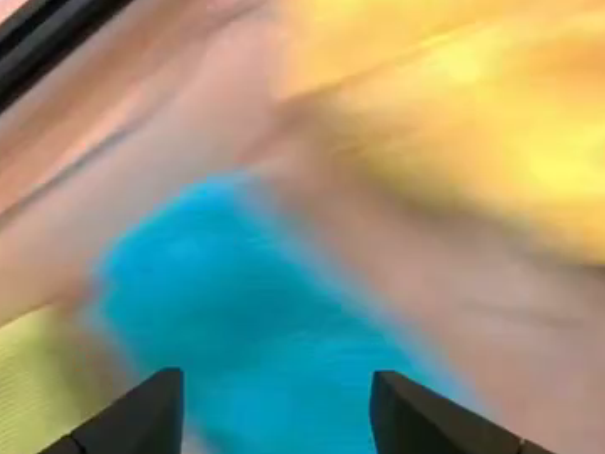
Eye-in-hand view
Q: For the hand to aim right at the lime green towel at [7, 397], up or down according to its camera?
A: down
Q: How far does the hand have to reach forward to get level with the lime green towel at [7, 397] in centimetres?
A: 13.0
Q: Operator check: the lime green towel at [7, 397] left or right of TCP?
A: left
